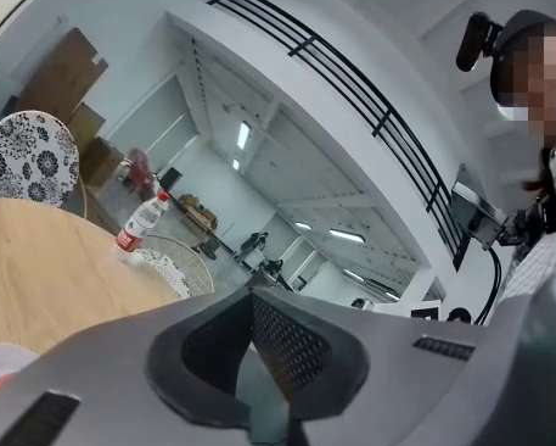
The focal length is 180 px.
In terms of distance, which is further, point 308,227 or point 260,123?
point 308,227

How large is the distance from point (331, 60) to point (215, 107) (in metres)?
2.526

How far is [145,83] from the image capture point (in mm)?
1829

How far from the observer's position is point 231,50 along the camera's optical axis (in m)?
1.407

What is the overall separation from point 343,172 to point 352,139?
2.269 feet

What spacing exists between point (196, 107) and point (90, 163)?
277.2 centimetres

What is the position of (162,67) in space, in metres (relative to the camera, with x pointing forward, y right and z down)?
(1.853, -1.704, -2.345)

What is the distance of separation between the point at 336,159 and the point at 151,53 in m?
2.944

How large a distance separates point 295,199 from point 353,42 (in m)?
3.459

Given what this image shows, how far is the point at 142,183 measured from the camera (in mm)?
3165

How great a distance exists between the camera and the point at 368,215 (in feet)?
9.741

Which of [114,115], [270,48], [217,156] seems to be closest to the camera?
[270,48]

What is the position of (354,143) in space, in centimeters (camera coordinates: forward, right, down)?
(182.5, 84.6, -83.3)

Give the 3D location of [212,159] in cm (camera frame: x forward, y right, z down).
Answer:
(471.9, -182.8, -178.5)

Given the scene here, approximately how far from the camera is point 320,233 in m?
5.150

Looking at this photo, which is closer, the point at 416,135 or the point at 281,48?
the point at 281,48

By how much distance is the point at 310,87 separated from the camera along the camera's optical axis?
164.6 centimetres

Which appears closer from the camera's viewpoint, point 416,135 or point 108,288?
point 108,288

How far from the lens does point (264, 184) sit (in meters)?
5.046

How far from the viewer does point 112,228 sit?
1634 millimetres

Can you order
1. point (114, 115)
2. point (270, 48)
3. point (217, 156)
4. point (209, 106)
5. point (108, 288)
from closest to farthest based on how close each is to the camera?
1. point (108, 288)
2. point (270, 48)
3. point (114, 115)
4. point (209, 106)
5. point (217, 156)

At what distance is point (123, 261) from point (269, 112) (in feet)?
8.037

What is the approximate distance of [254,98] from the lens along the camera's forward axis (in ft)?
7.377
